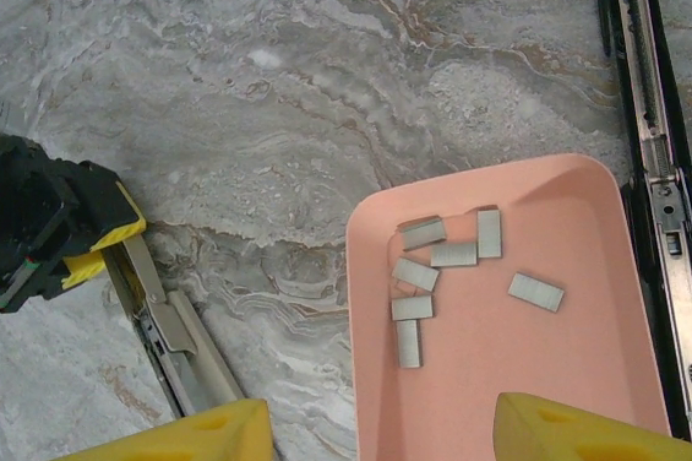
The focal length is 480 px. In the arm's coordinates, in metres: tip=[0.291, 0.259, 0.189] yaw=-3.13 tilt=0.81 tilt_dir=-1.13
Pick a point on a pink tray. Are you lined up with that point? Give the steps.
Pink tray: at (597, 351)
Spot straight below the gripper: (518, 390)
Offset right in the picture ≈ 0.040 m
Offset up in the picture ≈ 0.019 m
Picture right, in the arm's axes = (cos(yaw), sin(yaw)) = (cos(-3.13), sin(-3.13)) = (-1.000, -0.012)
Picture up, in the arm's axes = (-sin(yaw), cos(yaw)) = (0.012, -1.000)
Move = offset right · picture right + offset up · picture up = 0.040 · (-1.000, -0.012) + 0.019 · (0.012, -1.000) = (-0.040, -0.019) m
Target = tip + move = (0.291, 0.259) + (-0.040, -0.019) = (0.251, 0.240) m
Distance to move = √((-0.040)² + (-0.019)²) = 0.044 m
Lined up (within 0.02 m)? 0.044 ≥ 0.02, so no
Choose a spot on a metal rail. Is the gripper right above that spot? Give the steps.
Metal rail: at (657, 190)
Spot straight below the gripper: (518, 390)
Offset right in the picture ≈ 0.075 m
Offset up in the picture ≈ 0.087 m
Picture right, in the arm's axes = (cos(yaw), sin(yaw)) = (cos(-3.13), sin(-3.13)) = (-1.000, -0.012)
Picture up, in the arm's axes = (-sin(yaw), cos(yaw)) = (0.012, -1.000)
Move = offset right · picture right + offset up · picture up = 0.075 · (-1.000, -0.012) + 0.087 · (0.012, -1.000) = (-0.074, -0.088) m
Target = tip + move = (0.291, 0.259) + (-0.074, -0.088) = (0.217, 0.171) m
Distance to move = √((-0.074)² + (-0.088)²) = 0.115 m
Lined up (within 0.02 m)? 0.115 ≥ 0.02, so no
